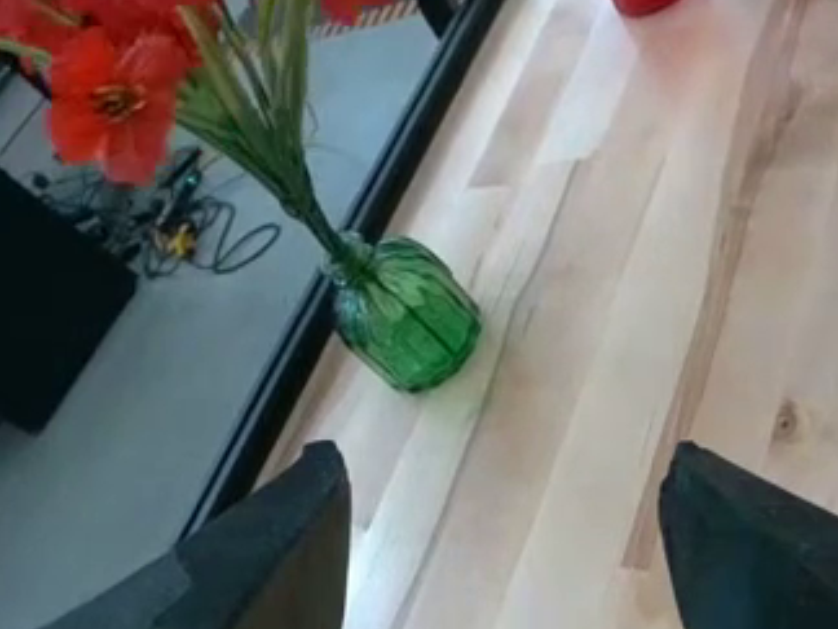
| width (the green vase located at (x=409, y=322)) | 84 mm |
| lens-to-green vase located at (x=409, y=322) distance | 412 mm |
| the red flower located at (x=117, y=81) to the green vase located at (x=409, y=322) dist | 234 mm |
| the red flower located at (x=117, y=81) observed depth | 192 mm |
